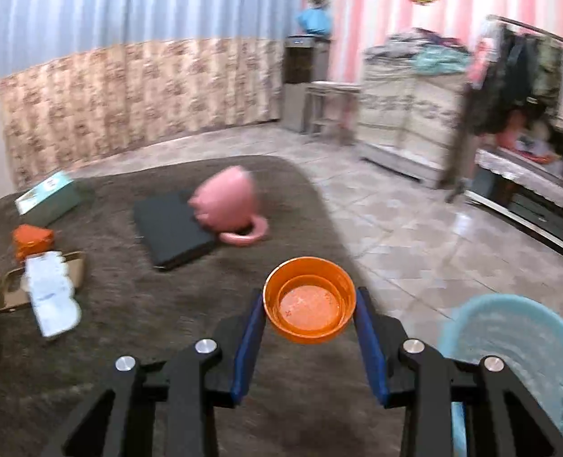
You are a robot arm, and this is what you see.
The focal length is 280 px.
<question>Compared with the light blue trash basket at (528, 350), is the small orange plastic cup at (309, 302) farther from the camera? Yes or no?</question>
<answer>No.</answer>
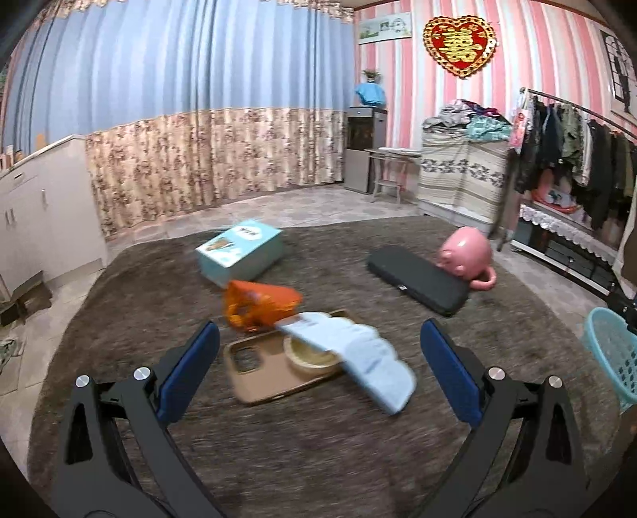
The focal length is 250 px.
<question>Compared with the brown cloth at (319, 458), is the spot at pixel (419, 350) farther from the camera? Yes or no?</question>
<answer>Yes.</answer>
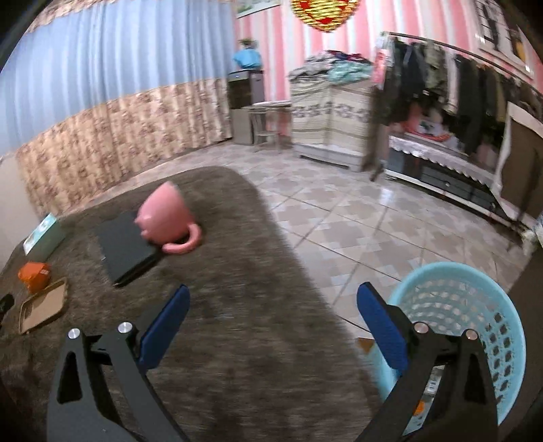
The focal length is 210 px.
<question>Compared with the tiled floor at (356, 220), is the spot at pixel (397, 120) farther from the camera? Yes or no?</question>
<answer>Yes.</answer>
